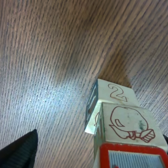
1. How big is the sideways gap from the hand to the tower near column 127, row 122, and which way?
1.7 centimetres right, more or less.
